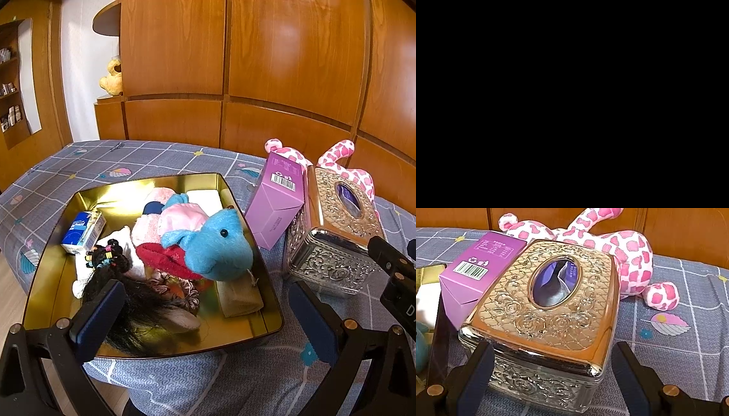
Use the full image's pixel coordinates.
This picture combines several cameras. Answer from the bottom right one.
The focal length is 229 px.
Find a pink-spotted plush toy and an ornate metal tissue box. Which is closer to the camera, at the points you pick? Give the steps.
Pink-spotted plush toy: pixel (617, 251), depth ~ 26.8 cm
Ornate metal tissue box: pixel (554, 310), depth ~ 17.8 cm
Comparison: 17.8 < 26.8
Closer to the camera: ornate metal tissue box
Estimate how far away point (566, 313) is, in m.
0.177
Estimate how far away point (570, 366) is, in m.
0.148
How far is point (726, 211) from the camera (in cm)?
38.2
